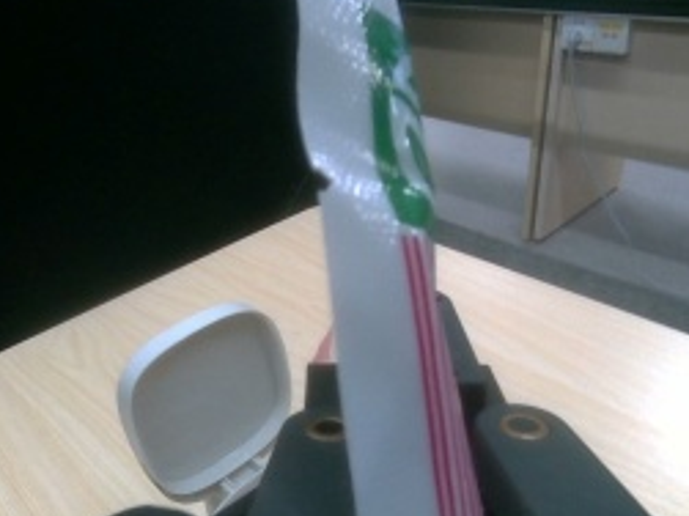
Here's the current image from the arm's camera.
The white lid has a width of eight centimetres.
